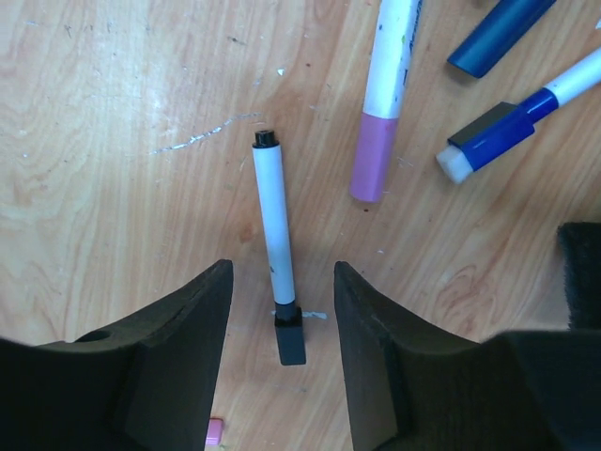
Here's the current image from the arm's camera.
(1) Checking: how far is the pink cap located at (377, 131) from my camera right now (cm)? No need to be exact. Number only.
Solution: 12
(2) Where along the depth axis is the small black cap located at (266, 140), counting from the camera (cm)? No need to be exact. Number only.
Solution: 13
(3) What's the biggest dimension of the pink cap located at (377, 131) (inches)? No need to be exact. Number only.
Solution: 1
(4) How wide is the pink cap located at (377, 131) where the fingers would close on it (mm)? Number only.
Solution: 12
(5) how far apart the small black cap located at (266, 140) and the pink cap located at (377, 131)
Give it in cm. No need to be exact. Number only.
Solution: 4
